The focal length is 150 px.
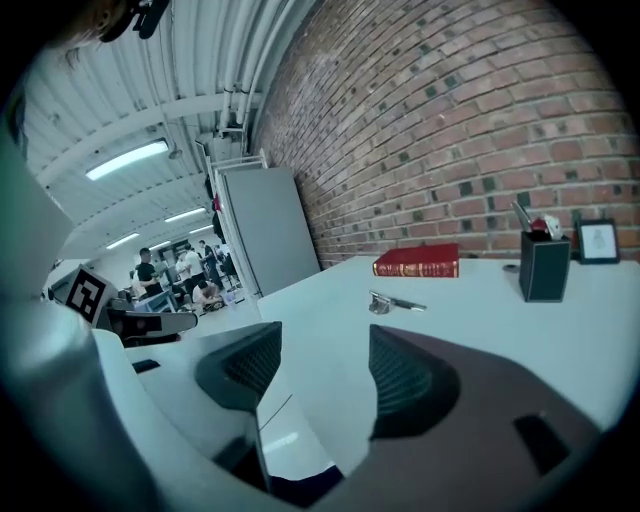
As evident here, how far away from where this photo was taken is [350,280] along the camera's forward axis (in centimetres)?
56.0

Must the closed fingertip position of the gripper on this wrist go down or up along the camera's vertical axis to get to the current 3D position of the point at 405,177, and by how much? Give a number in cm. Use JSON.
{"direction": "up", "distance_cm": 34.6}

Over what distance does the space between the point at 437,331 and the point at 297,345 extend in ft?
0.913

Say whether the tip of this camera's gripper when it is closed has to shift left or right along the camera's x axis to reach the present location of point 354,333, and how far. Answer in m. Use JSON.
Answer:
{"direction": "right", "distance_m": 0.077}

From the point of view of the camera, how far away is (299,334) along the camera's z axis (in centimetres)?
33.3

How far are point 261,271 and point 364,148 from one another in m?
0.910

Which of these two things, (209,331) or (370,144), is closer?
(370,144)

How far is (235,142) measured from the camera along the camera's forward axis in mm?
1744

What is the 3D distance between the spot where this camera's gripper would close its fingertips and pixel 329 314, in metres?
0.301

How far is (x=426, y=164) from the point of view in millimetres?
419

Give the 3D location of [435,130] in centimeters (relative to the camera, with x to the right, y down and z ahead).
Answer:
(37.9, -40.5, 34.1)

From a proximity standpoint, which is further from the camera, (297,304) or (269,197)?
(269,197)

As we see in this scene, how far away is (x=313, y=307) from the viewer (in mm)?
446

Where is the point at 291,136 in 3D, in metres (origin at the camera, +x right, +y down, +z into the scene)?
(-0.235, -0.939, 1.026)

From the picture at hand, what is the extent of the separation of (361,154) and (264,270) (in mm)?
872

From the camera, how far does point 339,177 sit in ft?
2.593

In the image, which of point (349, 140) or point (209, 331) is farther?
point (209, 331)

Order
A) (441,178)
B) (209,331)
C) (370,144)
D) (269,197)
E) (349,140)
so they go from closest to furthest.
(441,178) → (370,144) → (349,140) → (269,197) → (209,331)

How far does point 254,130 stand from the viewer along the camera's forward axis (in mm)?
1664

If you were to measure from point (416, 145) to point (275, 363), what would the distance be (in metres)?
0.678

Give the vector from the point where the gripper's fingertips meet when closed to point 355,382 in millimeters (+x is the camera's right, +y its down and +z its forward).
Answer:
(58, 138, 74)

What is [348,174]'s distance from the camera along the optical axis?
0.732 metres

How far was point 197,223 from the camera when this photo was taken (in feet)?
12.600

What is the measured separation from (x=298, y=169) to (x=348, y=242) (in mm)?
724

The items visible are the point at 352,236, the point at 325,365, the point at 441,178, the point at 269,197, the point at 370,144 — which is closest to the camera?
the point at 325,365

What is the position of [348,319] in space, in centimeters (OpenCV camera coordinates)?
(6.6, 15.8, 33.9)

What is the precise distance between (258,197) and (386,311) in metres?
0.984
